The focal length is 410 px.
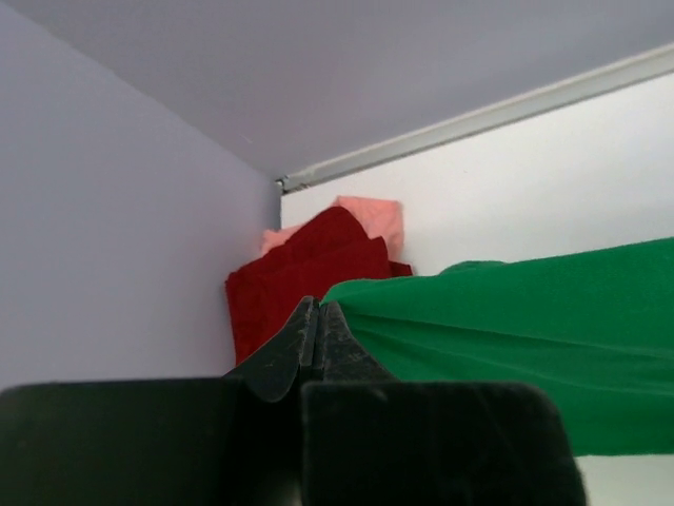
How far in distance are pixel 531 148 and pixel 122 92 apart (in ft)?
1.629

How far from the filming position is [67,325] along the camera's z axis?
37.8 cm

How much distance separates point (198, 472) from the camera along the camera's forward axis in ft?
0.104

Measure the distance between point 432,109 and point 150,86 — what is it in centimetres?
36.3

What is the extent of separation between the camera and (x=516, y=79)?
1.694 ft

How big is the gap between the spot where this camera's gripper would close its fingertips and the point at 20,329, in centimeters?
33.1

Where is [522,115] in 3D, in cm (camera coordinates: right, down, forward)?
(23.9, -18.7, 53.4)

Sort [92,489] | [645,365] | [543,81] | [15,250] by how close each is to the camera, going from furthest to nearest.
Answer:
1. [543,81]
2. [15,250]
3. [645,365]
4. [92,489]

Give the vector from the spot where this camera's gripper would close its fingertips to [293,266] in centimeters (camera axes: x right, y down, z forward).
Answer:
(-5.6, -0.7, 39.8)

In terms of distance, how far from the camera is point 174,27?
16.43 inches

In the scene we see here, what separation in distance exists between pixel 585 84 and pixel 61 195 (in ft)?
1.979

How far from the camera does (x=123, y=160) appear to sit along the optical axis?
46.2cm

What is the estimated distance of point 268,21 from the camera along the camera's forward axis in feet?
1.367

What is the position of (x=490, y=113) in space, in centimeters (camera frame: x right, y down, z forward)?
(20.4, -19.8, 55.7)

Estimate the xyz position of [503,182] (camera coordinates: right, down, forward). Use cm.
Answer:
(20.6, -9.6, 51.6)

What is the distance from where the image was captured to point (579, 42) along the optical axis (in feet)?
1.520

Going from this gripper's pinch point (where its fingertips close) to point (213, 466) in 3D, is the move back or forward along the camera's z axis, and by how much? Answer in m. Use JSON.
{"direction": "back", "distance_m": 0.115}

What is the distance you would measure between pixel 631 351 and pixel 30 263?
1.424 ft

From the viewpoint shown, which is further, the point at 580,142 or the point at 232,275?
the point at 232,275

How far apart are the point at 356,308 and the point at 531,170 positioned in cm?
44.3

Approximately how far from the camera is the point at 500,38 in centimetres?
45.3

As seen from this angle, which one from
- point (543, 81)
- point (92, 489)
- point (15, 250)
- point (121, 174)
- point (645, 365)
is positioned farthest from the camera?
point (543, 81)

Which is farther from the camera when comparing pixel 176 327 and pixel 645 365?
pixel 176 327

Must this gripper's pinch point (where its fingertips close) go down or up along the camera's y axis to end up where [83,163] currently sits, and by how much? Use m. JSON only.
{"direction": "up", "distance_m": 0.114}

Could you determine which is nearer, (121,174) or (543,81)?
(121,174)

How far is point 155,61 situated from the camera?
0.457 m

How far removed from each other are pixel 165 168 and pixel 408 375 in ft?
1.509
